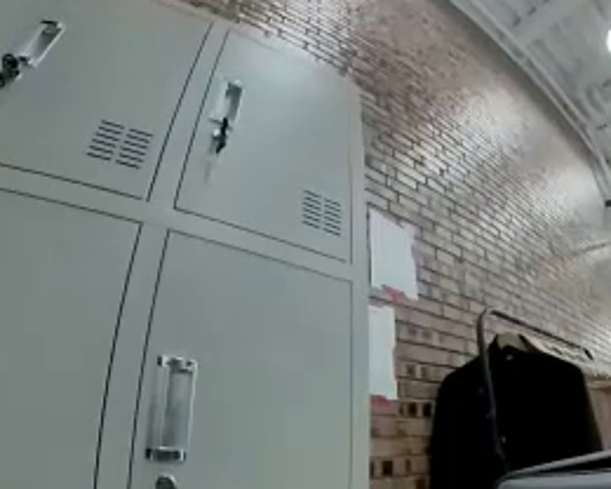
- Which is nearer to us in this shot, the lockers at x=3, y=391 or the spot at pixel x=374, y=74?
[A] the spot at pixel x=374, y=74
[B] the lockers at x=3, y=391
- B
- What is the Euclidean distance between the spot at pixel x=544, y=236 and the lockers at x=3, y=391?
[A] 9 feet
[B] 4 feet
[C] 2 feet
[D] 1 foot
- A
- Distance of the spot at pixel x=544, y=236 from the lens?
[A] 12 feet
[B] 4 feet
[C] 7 feet
- C
- Can you tell how far the spot at pixel x=501, y=323 is from the camera?
[A] 3 feet
[B] 5 feet
- A
- How far is the spot at pixel x=501, y=323 located from the spot at pixel x=485, y=257?
[A] 2 feet
[B] 1 foot
- A
